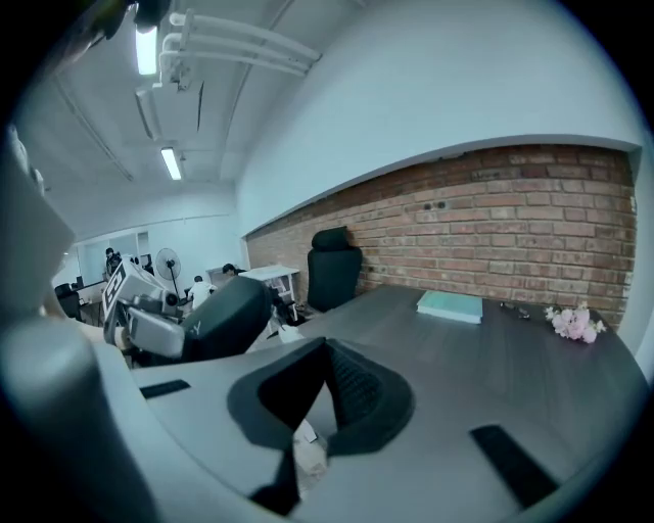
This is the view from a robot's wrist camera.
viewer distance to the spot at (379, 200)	88.0 cm
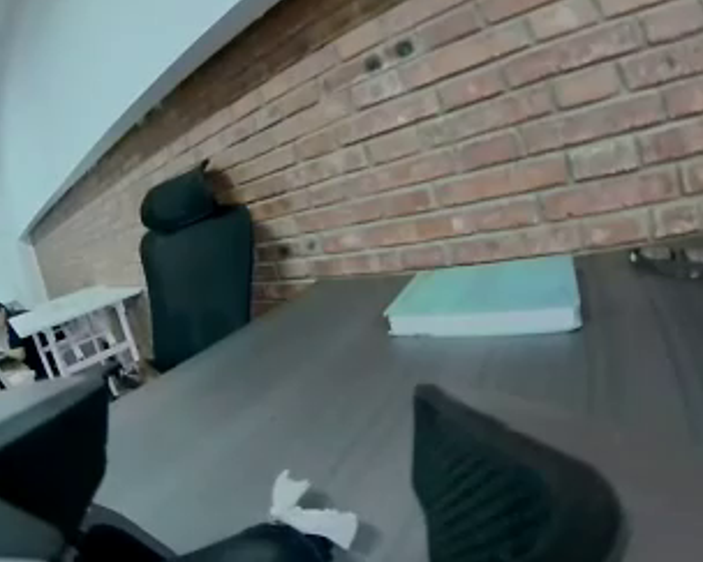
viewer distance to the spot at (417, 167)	67.4 cm
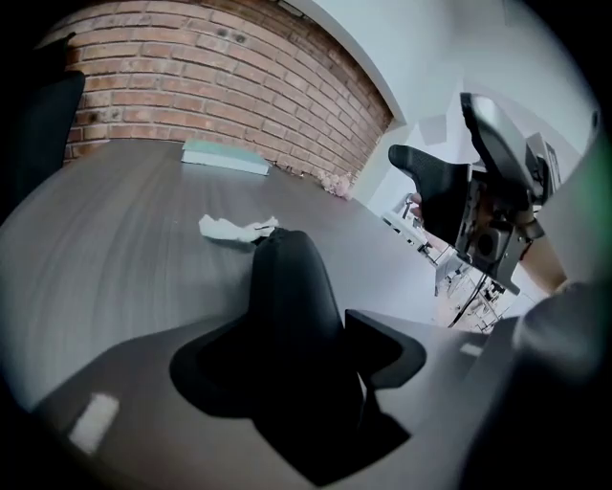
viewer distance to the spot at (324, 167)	82.9 cm
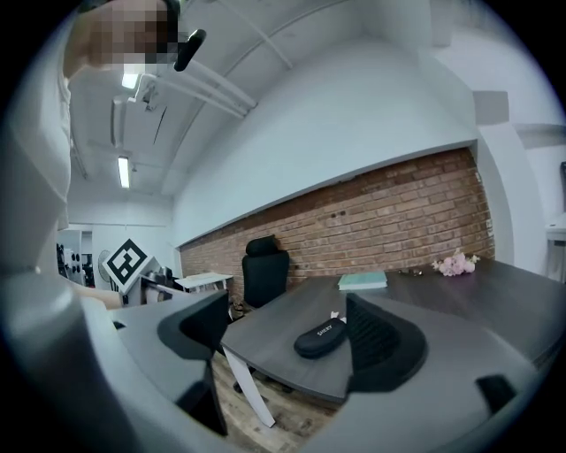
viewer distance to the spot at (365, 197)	81.2 cm
